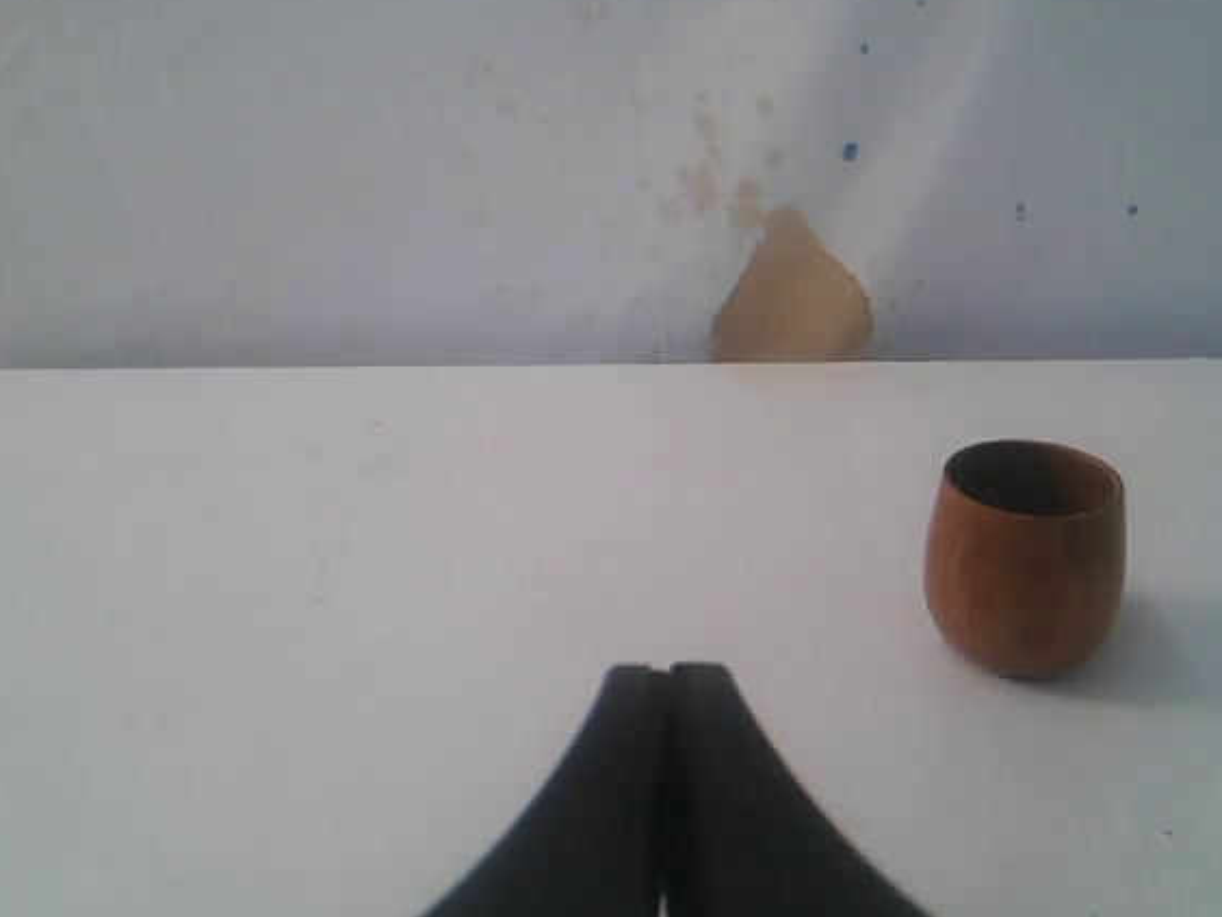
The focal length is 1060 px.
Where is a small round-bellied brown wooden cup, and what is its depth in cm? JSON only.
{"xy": [1025, 540], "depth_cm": 37.8}
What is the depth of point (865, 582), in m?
0.47
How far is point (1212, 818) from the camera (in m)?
0.36
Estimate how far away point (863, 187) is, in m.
0.64
